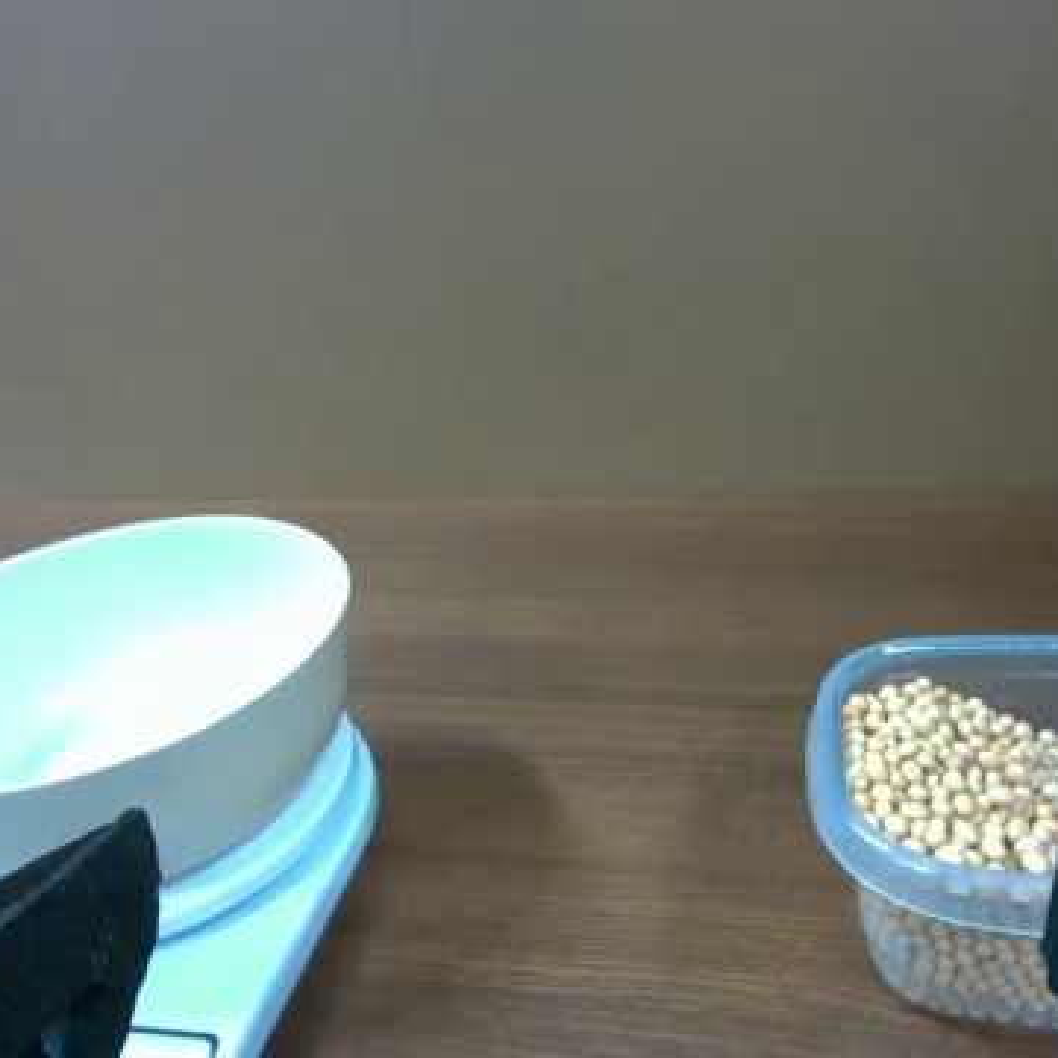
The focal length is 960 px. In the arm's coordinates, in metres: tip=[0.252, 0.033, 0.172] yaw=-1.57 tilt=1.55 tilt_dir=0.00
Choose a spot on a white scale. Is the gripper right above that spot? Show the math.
White scale: pixel (248, 909)
Going straight down, the gripper lands: below the picture
Error right in the picture: about -0.133 m
Error up in the picture: about 0.151 m
Picture right, in the arm's axes = (cos(yaw), sin(yaw)) = (cos(-1.57), sin(-1.57)) = (0.001, -1.000)
Picture up, in the arm's axes = (-sin(yaw), cos(yaw)) = (1.000, 0.001)
Move = error right * picture right + error up * picture up = -0.133 * (0.001, -1.000) + 0.151 * (1.000, 0.001) = (0.151, 0.133) m
New position = tip + move = (0.252, 0.033) + (0.151, 0.133) = (0.403, 0.166) m
Distance to move = sqrt(0.151^2 + 0.133^2) = 0.201 m
Lined up (within 0.02 m)? 0.201 >= 0.02, so no
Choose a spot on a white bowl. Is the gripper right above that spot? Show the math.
White bowl: pixel (104, 680)
Going straight down, the gripper lands: below the picture
Error right in the picture: about -0.222 m
Error up in the picture: about 0.249 m
Picture right, in the arm's axes = (cos(yaw), sin(yaw)) = (cos(-1.57), sin(-1.57)) = (0.001, -1.000)
Picture up, in the arm's axes = (-sin(yaw), cos(yaw)) = (1.000, 0.001)
Move = error right * picture right + error up * picture up = -0.222 * (0.001, -1.000) + 0.249 * (1.000, 0.001) = (0.249, 0.222) m
New position = tip + move = (0.252, 0.033) + (0.249, 0.222) = (0.501, 0.255) m
Distance to move = sqrt(0.249^2 + 0.222^2) = 0.334 m
Lined up (within 0.02 m)? 0.334 >= 0.02, so no
